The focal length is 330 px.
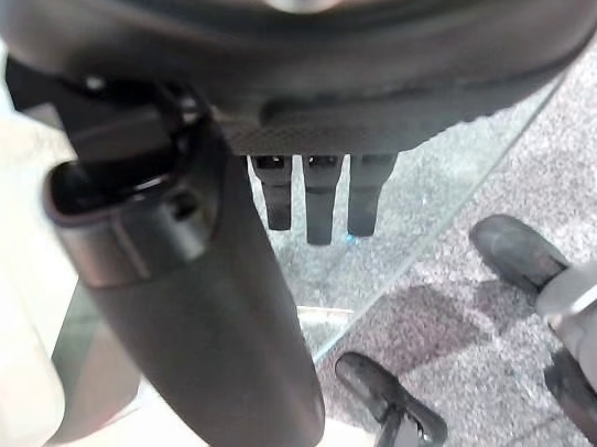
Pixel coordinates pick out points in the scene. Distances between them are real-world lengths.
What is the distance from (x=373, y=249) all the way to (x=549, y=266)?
9.90 inches

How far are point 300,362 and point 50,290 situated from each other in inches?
14.50

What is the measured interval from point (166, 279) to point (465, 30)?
0.061 m

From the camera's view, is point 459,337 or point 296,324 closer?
point 296,324

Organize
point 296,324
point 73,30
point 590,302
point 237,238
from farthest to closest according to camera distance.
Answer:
point 590,302 > point 296,324 > point 237,238 > point 73,30

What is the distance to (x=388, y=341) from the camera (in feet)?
1.938

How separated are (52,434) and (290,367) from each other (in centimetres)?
38.4

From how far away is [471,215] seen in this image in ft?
1.818

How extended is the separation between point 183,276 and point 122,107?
0.030 m

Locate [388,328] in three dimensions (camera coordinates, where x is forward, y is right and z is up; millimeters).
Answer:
(592, 161, -189)

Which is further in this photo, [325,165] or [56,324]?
[56,324]

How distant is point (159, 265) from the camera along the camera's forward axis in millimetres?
60

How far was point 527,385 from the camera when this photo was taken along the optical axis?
20.23 inches

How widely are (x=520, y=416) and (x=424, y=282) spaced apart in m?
0.250

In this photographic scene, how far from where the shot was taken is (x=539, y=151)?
52.5 centimetres

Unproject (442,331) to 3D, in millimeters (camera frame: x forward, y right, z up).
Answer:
(560, 242, -183)

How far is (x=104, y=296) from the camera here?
0.204 ft

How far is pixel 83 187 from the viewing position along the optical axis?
0.061 metres

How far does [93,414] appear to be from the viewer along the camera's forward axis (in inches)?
12.96

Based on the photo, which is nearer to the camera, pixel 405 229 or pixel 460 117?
pixel 460 117

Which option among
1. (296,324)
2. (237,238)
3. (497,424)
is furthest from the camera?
(497,424)

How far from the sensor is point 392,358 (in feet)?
1.921

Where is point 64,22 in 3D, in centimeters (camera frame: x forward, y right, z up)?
(4.5, -3.1, 2.6)
